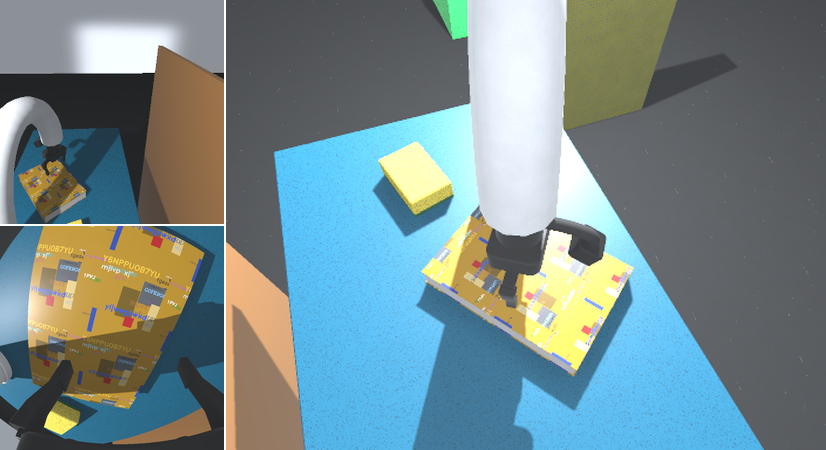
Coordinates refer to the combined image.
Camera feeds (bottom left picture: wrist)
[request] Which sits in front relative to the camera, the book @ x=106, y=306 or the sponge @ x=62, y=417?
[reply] The book
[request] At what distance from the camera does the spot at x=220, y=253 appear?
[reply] 0.118 m
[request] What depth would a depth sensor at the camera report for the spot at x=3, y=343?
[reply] 0.203 m
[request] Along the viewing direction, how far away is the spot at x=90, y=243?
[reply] 0.106 m
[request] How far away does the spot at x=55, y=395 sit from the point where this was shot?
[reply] 0.077 m
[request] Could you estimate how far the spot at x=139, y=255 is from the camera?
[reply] 0.109 m
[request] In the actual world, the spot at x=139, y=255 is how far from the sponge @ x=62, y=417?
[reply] 0.290 m
